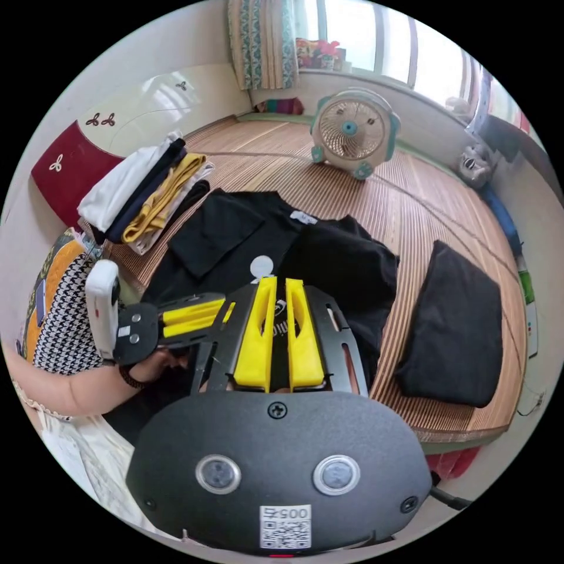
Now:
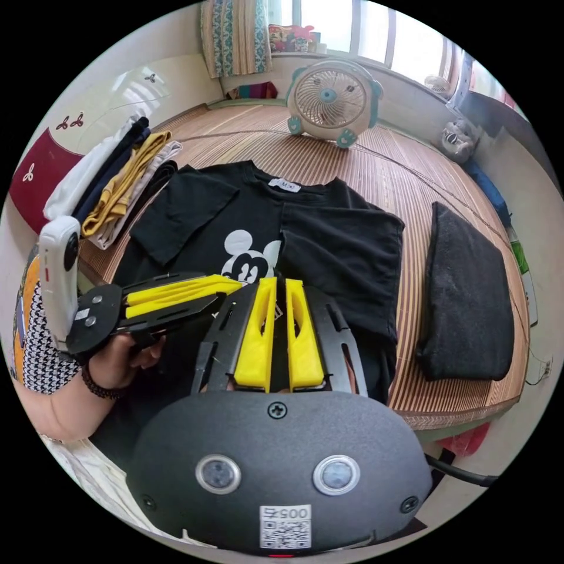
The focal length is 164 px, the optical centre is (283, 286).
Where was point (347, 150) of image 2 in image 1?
[364, 182]
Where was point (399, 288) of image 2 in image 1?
[389, 316]
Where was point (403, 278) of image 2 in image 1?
[395, 308]
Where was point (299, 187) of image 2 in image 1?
[316, 220]
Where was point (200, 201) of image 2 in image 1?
[231, 226]
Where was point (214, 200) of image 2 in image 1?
[243, 226]
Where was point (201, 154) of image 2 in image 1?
[231, 174]
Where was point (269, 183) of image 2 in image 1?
[291, 215]
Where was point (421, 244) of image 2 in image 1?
[418, 278]
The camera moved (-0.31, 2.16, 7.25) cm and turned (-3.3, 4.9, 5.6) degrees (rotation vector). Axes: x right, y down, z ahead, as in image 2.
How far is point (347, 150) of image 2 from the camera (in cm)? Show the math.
In image 1: (364, 182)
Lens distortion: too large to triangulate
Estimated depth ≈ 43.4 cm
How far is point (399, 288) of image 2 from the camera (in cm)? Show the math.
In image 1: (389, 316)
Lens distortion: too large to triangulate
Estimated depth ≈ 24.5 cm
